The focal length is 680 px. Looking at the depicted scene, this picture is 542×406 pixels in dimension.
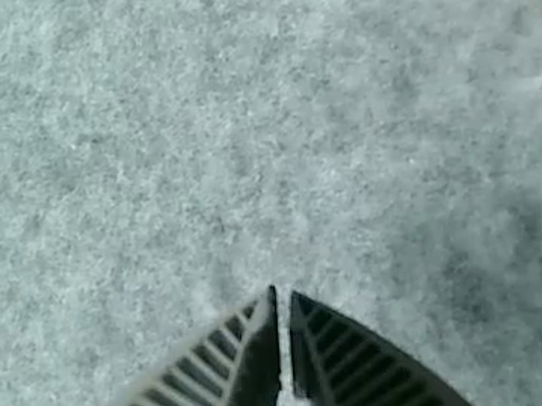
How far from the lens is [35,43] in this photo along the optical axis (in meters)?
0.207

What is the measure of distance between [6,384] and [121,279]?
0.052m

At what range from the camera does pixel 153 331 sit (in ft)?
0.545

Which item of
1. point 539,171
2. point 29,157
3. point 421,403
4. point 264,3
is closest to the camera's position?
point 421,403

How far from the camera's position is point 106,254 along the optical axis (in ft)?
0.589

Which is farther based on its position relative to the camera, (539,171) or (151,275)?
(151,275)

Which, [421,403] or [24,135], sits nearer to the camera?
[421,403]

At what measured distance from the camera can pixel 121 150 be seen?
180 millimetres

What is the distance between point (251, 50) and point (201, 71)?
15mm

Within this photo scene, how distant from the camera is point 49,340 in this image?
0.189 metres

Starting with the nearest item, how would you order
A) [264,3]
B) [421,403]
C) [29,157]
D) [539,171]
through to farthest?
[421,403] → [539,171] → [264,3] → [29,157]

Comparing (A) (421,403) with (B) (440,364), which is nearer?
(A) (421,403)

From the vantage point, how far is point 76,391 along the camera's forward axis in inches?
7.02

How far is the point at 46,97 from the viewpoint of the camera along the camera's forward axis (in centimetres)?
20.1

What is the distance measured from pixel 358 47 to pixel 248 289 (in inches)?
2.26

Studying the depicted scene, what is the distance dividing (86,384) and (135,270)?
1.24 inches

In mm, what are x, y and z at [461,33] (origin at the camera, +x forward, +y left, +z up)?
(131, -37, 33)

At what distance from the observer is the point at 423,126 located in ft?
0.438

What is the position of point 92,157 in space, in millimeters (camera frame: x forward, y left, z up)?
(187, 47, 12)

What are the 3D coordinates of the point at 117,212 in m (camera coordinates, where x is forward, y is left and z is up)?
(0.179, 0.039, -0.002)

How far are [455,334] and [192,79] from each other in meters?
0.086

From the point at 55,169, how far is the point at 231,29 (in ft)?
0.226

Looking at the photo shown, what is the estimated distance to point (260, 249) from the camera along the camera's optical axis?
15.2cm
